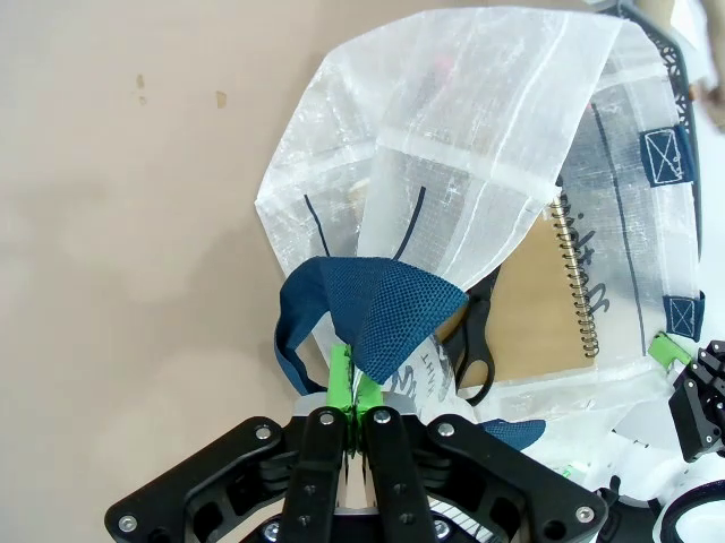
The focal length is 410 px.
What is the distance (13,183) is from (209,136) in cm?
14.3

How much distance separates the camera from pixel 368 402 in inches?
4.97

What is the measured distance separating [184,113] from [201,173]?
4.4 centimetres

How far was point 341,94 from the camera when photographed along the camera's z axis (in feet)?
0.94

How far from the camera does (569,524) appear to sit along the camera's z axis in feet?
0.22

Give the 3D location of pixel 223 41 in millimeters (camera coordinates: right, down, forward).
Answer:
(-99, -168, 248)

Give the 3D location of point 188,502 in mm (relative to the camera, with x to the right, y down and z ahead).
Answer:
(-40, 52, 79)

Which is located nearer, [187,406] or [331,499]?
[331,499]

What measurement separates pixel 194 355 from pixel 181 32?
0.753ft

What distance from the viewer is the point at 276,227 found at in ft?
0.93

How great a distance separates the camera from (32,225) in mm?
204

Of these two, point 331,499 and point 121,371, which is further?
point 121,371

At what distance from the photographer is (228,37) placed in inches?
9.78

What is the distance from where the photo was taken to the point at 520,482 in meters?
0.08

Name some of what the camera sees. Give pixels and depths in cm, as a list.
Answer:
- navy handle (374, 311): 13.8 cm
- notebook (544, 300): 28.6 cm

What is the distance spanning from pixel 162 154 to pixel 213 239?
0.223 feet

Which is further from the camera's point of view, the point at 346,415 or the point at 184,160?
the point at 184,160

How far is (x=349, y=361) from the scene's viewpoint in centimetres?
14.3
